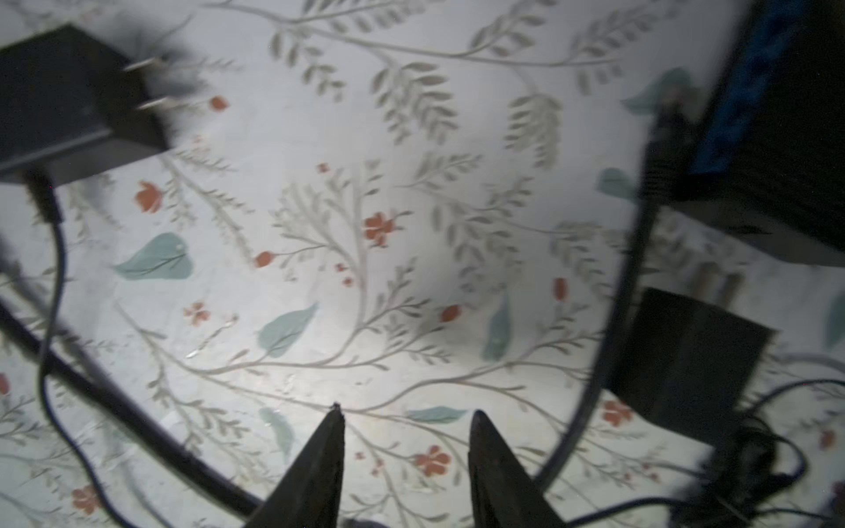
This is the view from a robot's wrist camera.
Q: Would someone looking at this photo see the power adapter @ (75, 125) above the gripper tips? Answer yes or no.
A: Yes.
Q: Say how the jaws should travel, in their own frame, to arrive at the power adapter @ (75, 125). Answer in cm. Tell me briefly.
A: Move the gripper 11.0cm left, 8.0cm up and 4.7cm forward.
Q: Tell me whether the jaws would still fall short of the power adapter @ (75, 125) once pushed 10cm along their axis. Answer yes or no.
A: no
